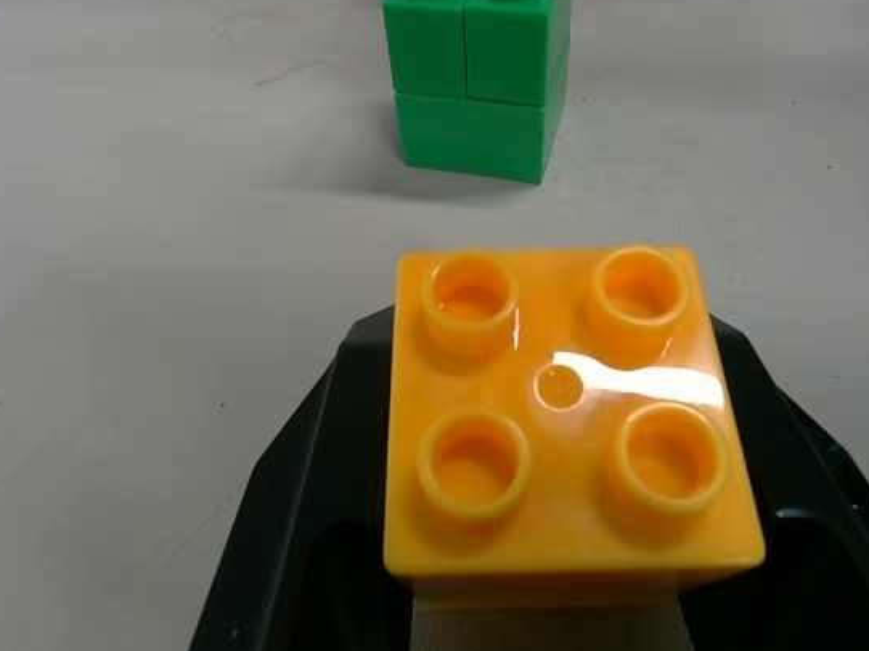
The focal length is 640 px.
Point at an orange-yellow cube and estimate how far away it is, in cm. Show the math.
Position in the image: (569, 466)
Endpoints: (389, 432), (732, 422)
Size in pixels = sqrt((732 - 389)^2 + (432 - 422)^2) = 343 px
True size: about 3.4 cm
Depth = focal length * true size / size in pixels = 640 * 3.4 / 343 = 6.3 cm
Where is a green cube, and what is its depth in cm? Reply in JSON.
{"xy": [423, 8], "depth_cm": 13.0}
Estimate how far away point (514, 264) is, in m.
0.070
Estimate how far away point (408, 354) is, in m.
0.067
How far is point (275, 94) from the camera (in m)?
0.187
